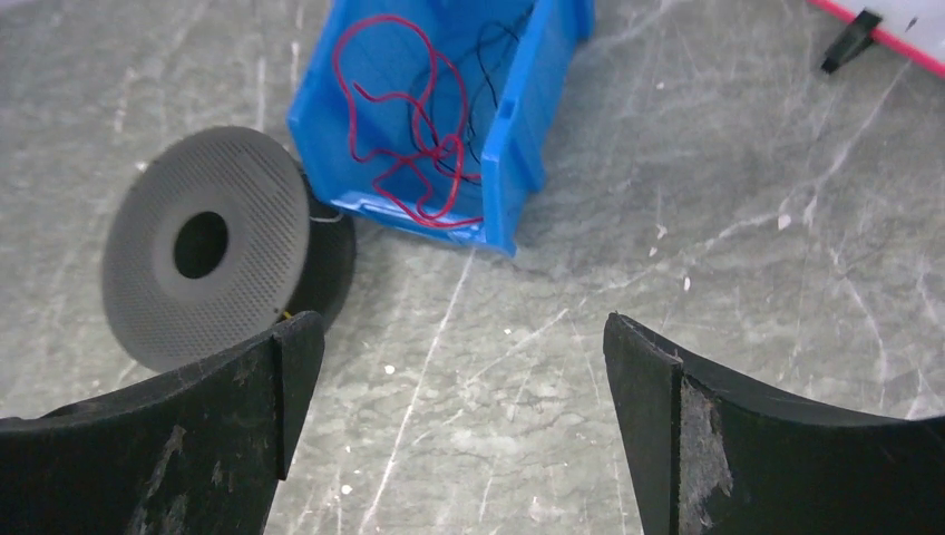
The black perforated spool is located 284 millimeters from the end effector's fingertips.
The blue plastic bin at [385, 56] lies roughly 299 millimeters from the fingertips.
